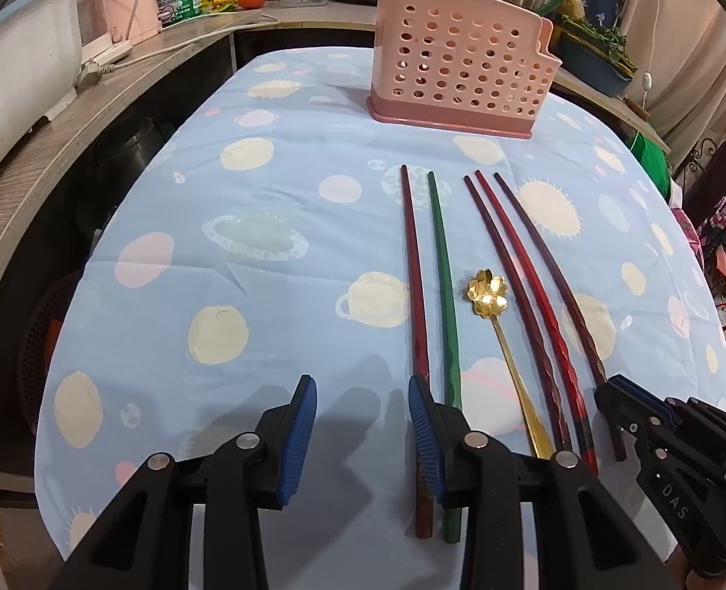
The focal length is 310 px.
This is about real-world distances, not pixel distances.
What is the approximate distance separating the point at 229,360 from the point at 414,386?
0.301 ft

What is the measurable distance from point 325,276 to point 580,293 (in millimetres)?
177

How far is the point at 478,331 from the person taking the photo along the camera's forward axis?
0.537ft

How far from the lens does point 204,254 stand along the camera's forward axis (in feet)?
0.57

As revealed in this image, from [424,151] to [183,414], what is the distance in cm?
25.7

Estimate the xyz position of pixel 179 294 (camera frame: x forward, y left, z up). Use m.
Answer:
(0.158, 0.107, 0.001)

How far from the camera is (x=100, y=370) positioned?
129 mm

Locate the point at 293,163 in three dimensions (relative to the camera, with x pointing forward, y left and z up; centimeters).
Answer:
(22.0, 5.3, 10.2)

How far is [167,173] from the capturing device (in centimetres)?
21.0

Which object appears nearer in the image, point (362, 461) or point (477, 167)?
point (362, 461)

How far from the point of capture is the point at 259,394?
137 millimetres

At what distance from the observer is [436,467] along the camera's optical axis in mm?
72

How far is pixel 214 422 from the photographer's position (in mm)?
128

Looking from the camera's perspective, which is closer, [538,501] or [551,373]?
[538,501]

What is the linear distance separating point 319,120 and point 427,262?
18.0cm

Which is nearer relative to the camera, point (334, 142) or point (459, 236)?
point (459, 236)

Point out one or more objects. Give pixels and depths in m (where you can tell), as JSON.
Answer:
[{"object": "wooden counter", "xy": [33, 140]}, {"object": "gold flower spoon", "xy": [490, 296], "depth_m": 0.168}, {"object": "dark chopstick", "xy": [560, 281], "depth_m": 0.185}, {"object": "pink perforated utensil holder", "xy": [461, 69], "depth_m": 0.213}]

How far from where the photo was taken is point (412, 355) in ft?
0.51
